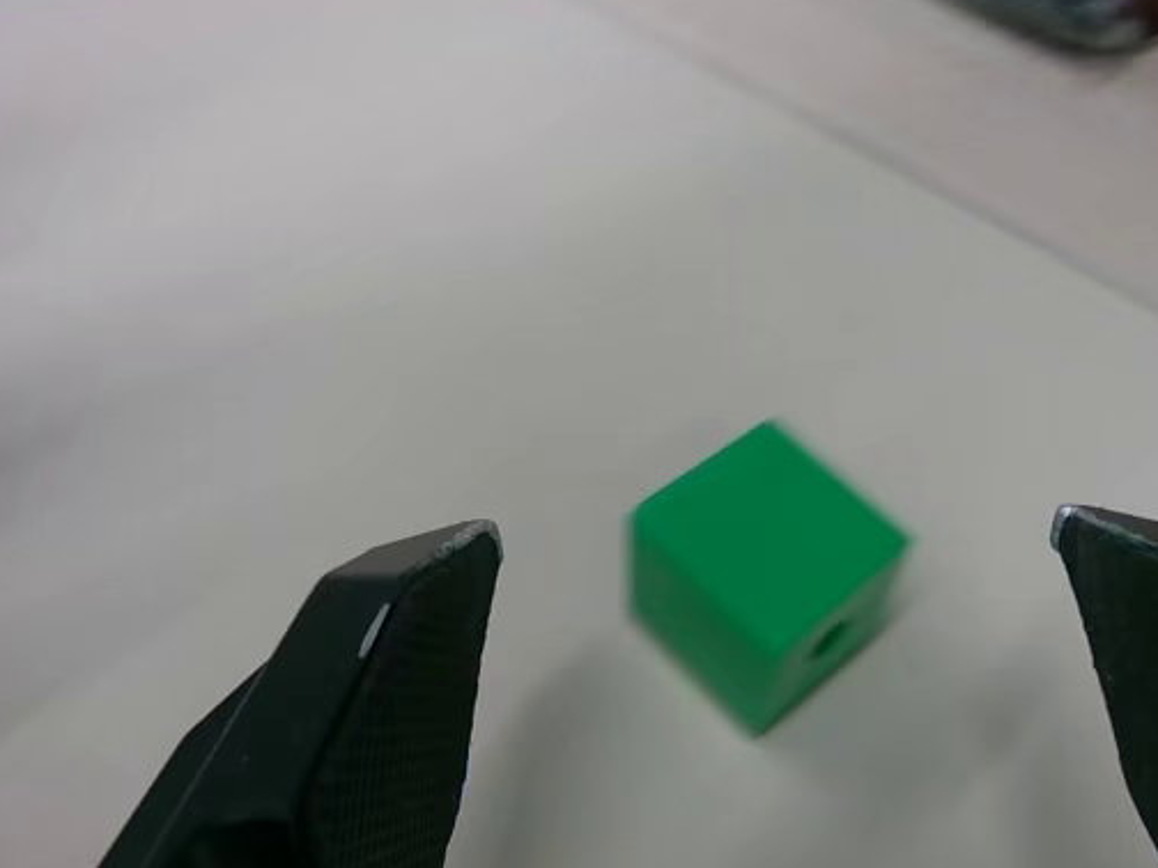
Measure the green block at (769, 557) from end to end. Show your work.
Real span ≈ 3.9 cm
Opposite edges: (672, 655), (844, 483)
Span in the image = √((844 - 672)² + (655 - 483)²) = 243 px
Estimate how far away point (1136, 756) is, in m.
0.088
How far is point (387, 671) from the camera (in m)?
0.068
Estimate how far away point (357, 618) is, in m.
0.069
